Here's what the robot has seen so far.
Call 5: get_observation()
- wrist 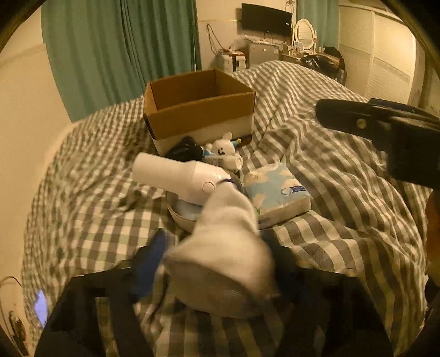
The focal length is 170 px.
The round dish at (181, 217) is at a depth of 6.6 inches.
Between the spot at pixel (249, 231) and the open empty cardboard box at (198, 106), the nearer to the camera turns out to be the spot at pixel (249, 231).
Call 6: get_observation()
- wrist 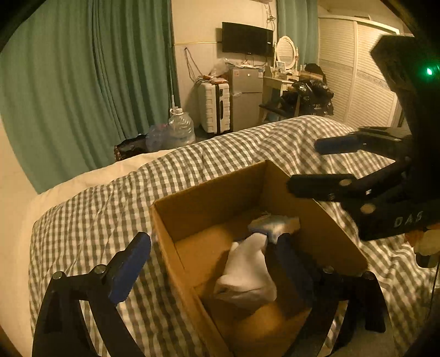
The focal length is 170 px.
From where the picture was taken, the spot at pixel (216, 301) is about 8.0 inches away.
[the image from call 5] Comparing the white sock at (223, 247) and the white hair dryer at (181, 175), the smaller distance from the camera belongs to the white sock.
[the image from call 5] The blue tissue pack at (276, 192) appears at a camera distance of 5.5 inches.
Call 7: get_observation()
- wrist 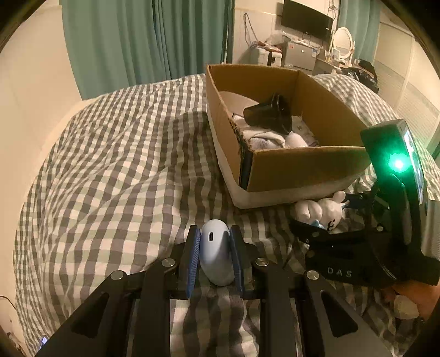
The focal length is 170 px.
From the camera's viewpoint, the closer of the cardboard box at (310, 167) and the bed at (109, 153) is the cardboard box.
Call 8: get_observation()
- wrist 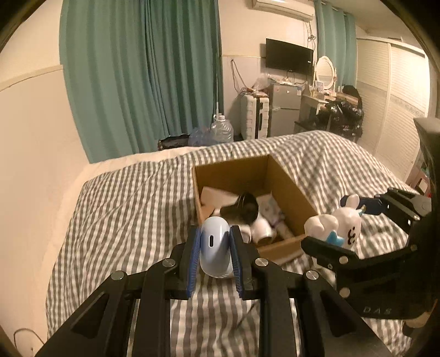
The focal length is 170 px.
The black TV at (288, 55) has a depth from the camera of 61.0 inches.
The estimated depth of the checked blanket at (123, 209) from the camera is 15.0 inches.
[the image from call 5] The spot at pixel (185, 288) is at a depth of 3.5 inches.
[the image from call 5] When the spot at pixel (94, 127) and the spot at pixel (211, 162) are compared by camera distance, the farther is the spot at pixel (94, 127).
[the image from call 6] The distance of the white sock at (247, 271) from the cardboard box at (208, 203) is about 4.3 inches.
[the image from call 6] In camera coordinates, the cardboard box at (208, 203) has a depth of 9.6 inches.
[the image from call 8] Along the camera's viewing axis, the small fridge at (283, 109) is 68.7 inches out.
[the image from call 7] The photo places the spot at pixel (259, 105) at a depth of 7.5 inches.
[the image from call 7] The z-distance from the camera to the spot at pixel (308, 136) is 9.4 inches.
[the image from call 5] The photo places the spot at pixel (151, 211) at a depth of 7.0 inches.
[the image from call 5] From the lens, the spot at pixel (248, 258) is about 3.2 inches away.
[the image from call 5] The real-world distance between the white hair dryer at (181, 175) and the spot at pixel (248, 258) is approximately 4.1 inches.
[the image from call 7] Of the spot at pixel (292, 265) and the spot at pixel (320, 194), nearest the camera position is the spot at pixel (292, 265).
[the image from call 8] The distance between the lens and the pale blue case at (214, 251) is 4.2 inches.
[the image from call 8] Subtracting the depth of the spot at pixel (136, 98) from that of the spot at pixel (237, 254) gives -50.2 inches.
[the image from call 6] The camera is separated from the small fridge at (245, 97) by 66.6 inches.
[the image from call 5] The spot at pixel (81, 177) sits 8.0 inches from the camera.
